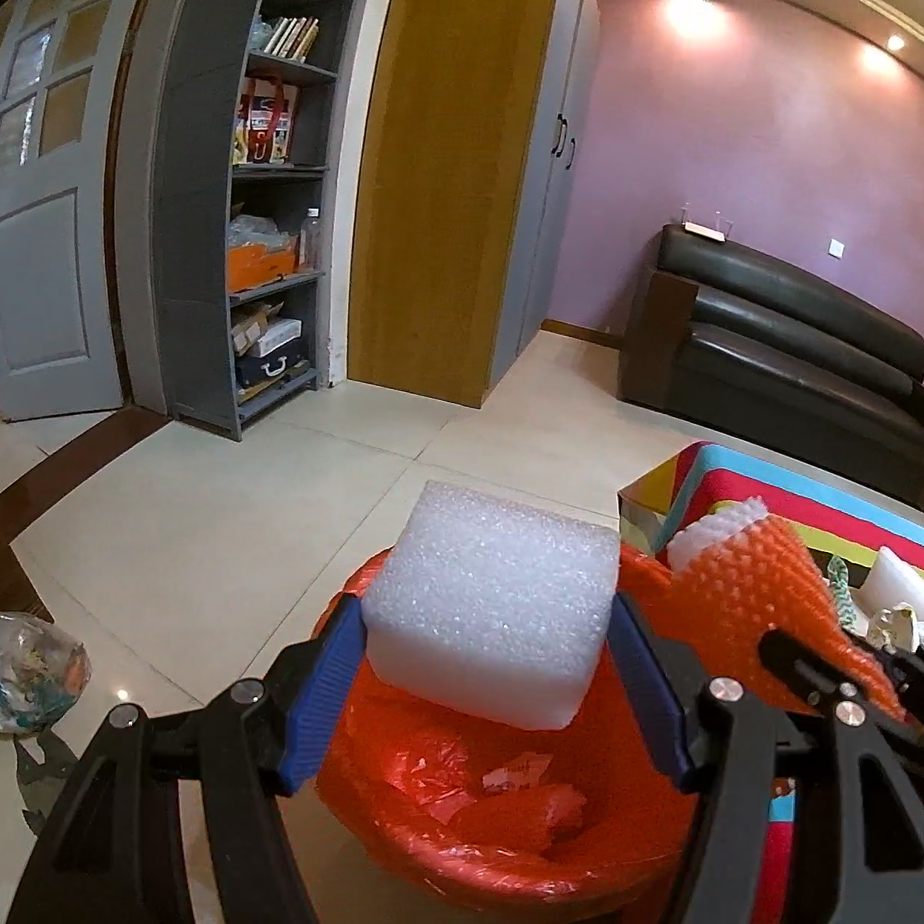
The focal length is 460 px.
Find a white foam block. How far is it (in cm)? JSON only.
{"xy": [493, 601], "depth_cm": 11.4}
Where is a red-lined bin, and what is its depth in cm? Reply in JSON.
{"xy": [512, 831], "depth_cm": 30.5}
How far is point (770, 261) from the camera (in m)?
1.775
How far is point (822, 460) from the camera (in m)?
1.605
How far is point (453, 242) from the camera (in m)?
1.214
